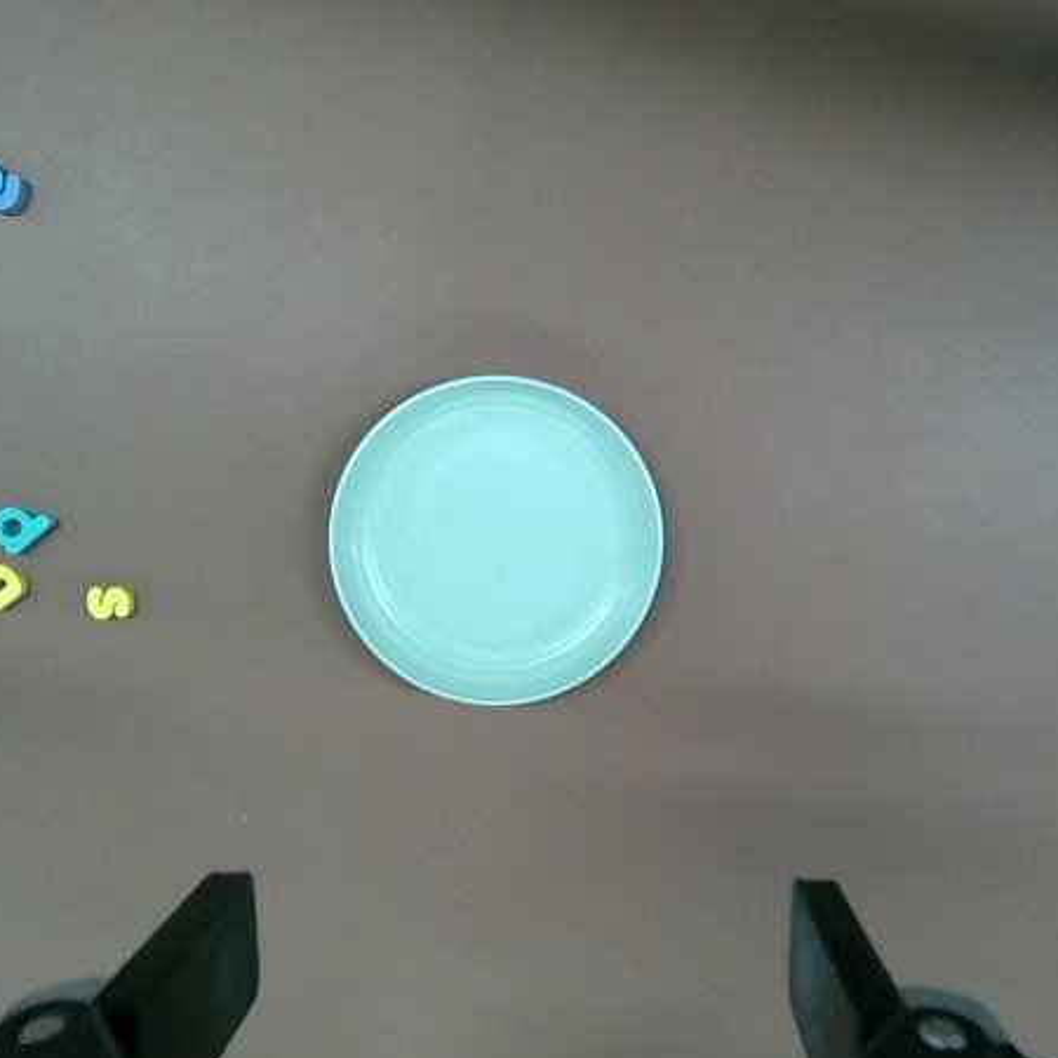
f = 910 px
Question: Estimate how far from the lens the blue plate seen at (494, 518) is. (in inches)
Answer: ~22.1in

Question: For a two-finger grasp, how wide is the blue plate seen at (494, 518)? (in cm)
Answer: ~19.8cm

